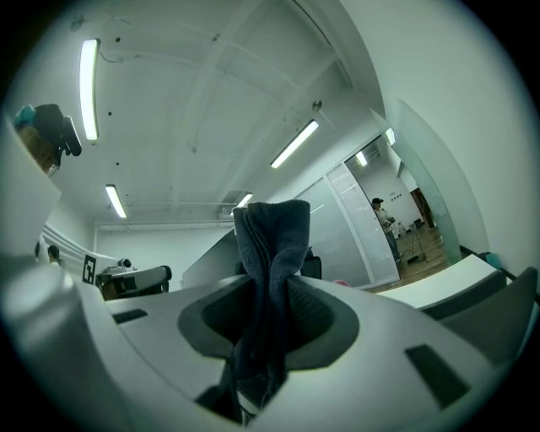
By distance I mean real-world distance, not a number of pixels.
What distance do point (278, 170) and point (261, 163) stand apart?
0.524 m

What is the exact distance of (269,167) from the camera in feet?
12.293

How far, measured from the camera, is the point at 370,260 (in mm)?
1840

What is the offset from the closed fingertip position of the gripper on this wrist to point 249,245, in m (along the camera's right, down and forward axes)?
(-0.009, -0.026, -0.002)

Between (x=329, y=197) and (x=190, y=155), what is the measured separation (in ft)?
10.024

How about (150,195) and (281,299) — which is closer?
(281,299)

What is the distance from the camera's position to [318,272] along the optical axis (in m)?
1.480

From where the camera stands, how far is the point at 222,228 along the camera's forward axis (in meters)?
4.583

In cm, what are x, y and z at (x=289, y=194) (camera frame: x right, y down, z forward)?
(54.4, -50.4, 323.4)

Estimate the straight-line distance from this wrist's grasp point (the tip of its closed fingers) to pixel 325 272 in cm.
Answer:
296.6

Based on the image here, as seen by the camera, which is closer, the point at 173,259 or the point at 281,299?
the point at 281,299

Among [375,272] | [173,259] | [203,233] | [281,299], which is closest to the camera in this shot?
[281,299]

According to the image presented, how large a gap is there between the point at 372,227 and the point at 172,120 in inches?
151.35

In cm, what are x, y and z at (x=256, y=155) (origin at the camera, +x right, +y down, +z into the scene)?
(-30.4, -151.5, 313.0)

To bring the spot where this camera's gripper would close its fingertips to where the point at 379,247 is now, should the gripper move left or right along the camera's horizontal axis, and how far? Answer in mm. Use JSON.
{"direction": "right", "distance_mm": 1901}

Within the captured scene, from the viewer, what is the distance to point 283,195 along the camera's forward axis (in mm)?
3381

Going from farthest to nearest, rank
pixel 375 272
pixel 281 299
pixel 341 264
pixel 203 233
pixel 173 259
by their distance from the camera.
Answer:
pixel 203 233, pixel 173 259, pixel 341 264, pixel 375 272, pixel 281 299

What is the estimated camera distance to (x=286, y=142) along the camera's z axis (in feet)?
9.800

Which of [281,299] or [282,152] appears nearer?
[281,299]

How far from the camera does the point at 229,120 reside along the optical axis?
6.629 ft

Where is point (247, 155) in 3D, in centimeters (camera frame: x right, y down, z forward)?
(-47.7, -132.6, 272.7)

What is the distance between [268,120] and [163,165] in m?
2.406

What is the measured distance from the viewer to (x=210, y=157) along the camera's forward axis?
2630mm

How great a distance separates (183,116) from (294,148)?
6.586 ft

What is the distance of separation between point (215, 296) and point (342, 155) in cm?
286.9

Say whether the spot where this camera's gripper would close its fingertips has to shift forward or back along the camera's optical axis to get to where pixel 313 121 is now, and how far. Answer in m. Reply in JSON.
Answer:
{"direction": "forward", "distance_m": 1.631}

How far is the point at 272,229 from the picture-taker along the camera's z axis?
0.107 m
